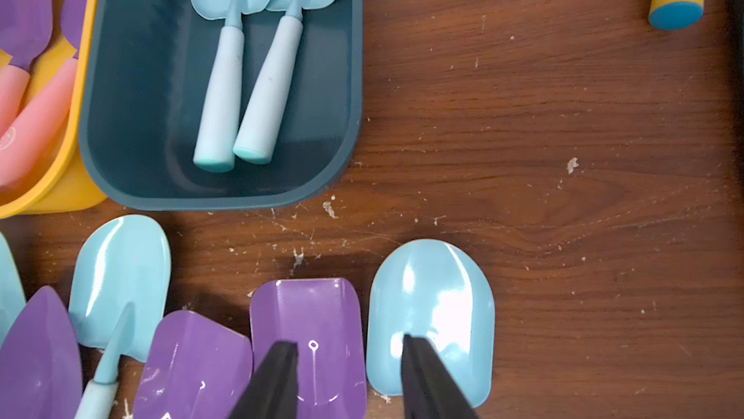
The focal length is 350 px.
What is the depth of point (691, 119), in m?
0.225
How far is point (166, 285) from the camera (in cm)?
23.0
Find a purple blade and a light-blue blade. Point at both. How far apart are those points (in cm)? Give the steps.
Purple blade: pixel (330, 318), depth ~ 21.1 cm
Light-blue blade: pixel (442, 290), depth ~ 20.7 cm
Offset across the image ~ 6.9 cm
Depth offset = 21.1 - 20.7 = 0.4 cm
Straight-line distance = sqrt(offset across the image**2 + depth offset**2) = sqrt(6.9**2 + 0.4**2) = 6.9 cm
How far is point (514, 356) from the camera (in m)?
0.208
